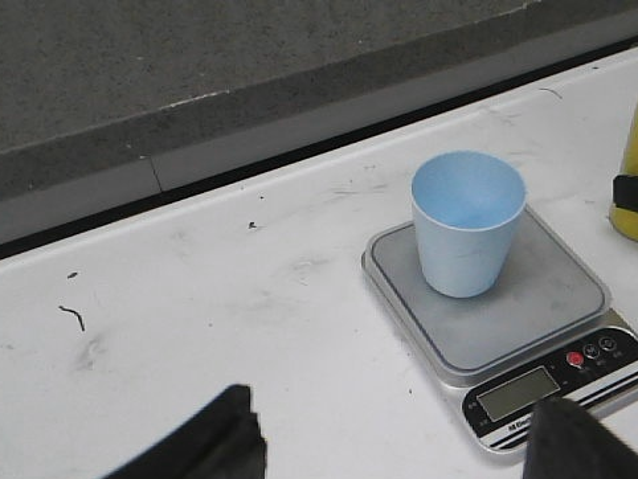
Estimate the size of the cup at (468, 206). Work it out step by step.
Real span ≈ 10.0 cm
Endpoints: (468, 151), (468, 297)
Span in the image = 297 - 151 = 146 px
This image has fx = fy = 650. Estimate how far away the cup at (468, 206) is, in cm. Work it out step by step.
Distance from the camera = focal length · real span / span in the image = 650 · 10.0 / 146 = 44.5 cm
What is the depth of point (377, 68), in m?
0.584
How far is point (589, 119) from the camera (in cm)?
66.1
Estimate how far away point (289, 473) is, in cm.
41.9
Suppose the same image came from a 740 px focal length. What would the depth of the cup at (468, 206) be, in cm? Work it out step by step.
Distance from the camera = focal length · real span / span in the image = 740 · 10.0 / 146 = 50.7 cm
